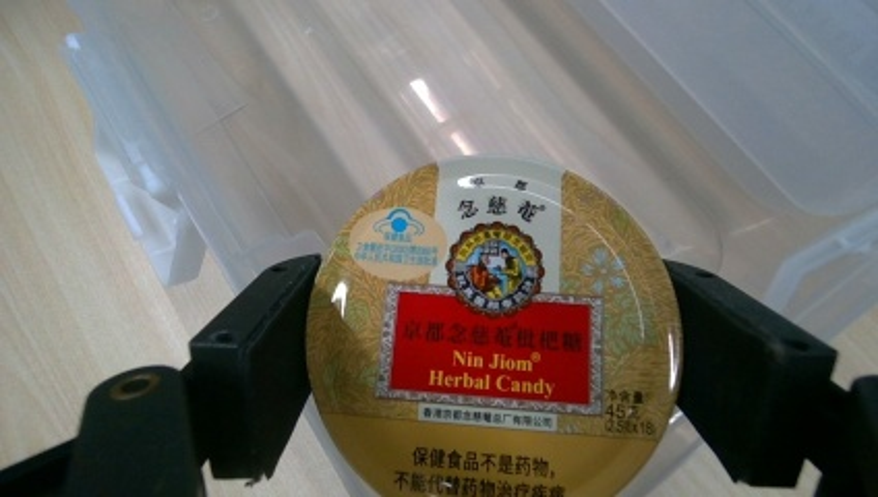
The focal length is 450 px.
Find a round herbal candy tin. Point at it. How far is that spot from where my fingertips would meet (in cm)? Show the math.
Where the fingertips would meet: pixel (473, 282), depth ≈ 11.2 cm
Round herbal candy tin: pixel (495, 317), depth ≈ 7.7 cm
Ahead = object depth - fingertip depth = 7.7 - 11.2 = -3.5 cm
Right of the fingertips ≈ 0.1 cm
Down from the fingertips ≈ 0.3 cm
Distance = √(ahead² + right² + down²) = √((-3.5)² + 0.1² + 0.3²) = 3.5 cm
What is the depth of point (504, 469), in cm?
7.3
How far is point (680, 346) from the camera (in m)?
0.075
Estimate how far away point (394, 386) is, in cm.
7.6
